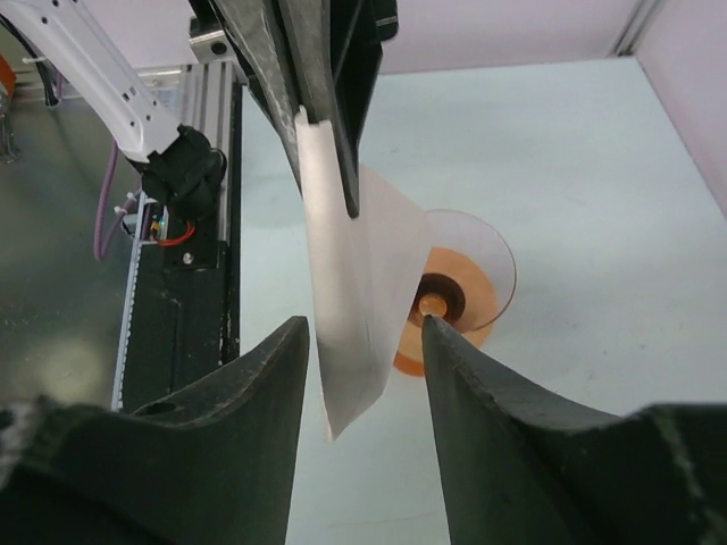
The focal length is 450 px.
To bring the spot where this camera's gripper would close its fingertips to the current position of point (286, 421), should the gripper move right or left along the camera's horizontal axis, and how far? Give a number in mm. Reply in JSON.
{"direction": "left", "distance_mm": 19}

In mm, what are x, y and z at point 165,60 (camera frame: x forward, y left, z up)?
(776, 359, 379)

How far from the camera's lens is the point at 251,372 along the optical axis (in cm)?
9.6

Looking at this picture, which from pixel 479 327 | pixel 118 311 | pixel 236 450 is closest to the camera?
pixel 236 450

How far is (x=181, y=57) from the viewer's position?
77.2 centimetres

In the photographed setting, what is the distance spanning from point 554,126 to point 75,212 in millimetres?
754

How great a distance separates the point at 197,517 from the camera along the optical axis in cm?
6.1

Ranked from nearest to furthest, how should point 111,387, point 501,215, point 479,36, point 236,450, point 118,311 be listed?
1. point 236,450
2. point 111,387
3. point 118,311
4. point 501,215
5. point 479,36

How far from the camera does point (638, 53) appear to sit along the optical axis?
79.3 cm

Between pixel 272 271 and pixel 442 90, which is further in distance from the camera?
pixel 442 90

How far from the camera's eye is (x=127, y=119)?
47.3 cm

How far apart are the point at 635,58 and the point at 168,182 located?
32.01 inches

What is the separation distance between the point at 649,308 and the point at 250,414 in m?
0.633

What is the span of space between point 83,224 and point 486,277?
0.577 metres

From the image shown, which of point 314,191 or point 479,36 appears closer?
point 314,191

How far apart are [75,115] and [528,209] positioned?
2.461 feet

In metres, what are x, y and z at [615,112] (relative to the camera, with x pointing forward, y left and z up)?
(0.731, -0.410, 0.270)

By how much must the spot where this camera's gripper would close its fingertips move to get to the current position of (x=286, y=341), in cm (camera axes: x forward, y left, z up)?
(-3.1, 2.0, -0.1)

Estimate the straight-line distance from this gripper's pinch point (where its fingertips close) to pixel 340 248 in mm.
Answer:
28

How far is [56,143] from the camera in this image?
709mm

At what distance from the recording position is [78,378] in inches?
21.31

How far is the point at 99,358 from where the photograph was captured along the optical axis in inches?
21.77

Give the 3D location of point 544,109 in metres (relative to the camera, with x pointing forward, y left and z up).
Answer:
(0.735, -0.293, 0.276)

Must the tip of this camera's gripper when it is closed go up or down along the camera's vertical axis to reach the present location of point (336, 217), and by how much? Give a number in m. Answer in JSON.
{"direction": "up", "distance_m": 0.035}

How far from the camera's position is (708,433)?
0.033 meters

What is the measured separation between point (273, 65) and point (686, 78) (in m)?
0.816
